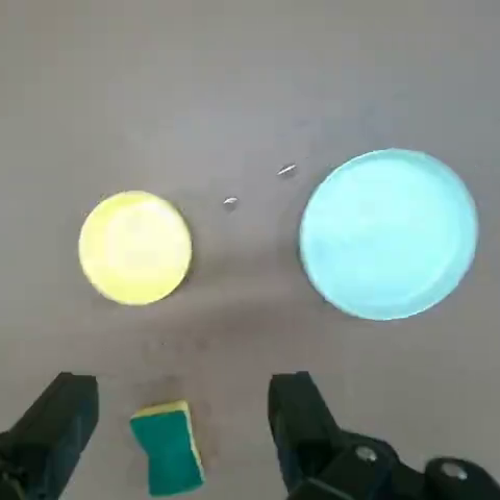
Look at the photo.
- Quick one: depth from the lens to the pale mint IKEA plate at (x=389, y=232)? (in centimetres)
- Approx. 45 centimetres.
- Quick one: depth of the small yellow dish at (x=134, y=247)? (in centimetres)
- Approx. 46 centimetres.
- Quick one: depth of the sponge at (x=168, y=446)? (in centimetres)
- Approx. 47 centimetres.
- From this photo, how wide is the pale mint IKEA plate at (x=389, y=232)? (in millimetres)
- Approx. 186 millimetres.
